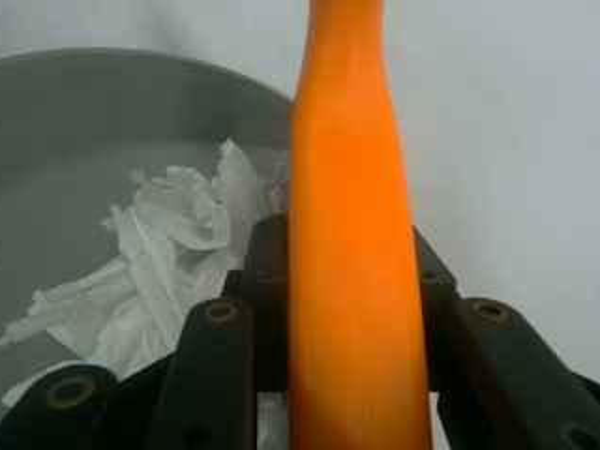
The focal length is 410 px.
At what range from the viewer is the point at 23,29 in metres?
0.19

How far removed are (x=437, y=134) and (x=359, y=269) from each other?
0.12m

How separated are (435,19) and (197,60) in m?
0.12

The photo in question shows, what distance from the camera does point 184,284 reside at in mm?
137

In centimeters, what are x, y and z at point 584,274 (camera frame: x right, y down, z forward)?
(10.9, 1.9, 15.7)

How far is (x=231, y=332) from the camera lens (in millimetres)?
68

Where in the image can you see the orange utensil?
(351, 235)

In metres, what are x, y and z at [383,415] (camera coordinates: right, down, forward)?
(0.013, 0.030, 0.065)

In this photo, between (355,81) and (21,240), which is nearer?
(355,81)

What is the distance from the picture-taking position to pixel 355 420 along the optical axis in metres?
0.06

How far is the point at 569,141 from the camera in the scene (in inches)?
7.09

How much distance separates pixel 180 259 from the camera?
0.470ft

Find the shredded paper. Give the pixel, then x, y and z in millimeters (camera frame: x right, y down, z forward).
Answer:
(167, 254), at (-47, 10, 143)

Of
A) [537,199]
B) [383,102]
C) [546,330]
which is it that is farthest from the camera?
[537,199]

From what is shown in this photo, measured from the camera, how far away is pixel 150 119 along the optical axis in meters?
0.17

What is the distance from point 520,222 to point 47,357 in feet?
0.59

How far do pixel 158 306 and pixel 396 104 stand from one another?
0.13 m

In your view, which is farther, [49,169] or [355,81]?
[49,169]

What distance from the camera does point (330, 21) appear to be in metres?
0.09
